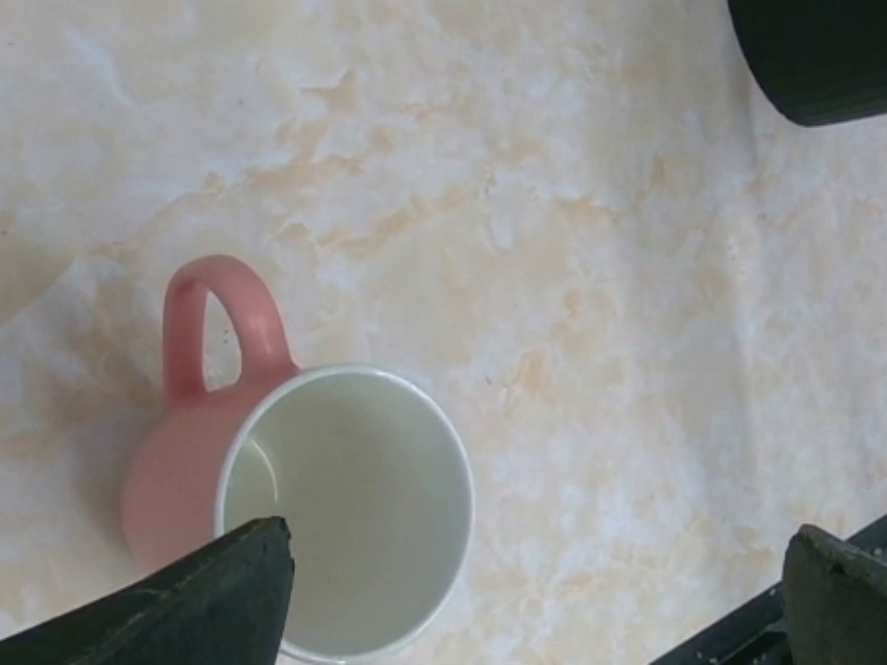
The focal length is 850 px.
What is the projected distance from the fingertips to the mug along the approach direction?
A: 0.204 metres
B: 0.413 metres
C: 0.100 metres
C

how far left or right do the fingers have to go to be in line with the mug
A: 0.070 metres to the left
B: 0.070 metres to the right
A

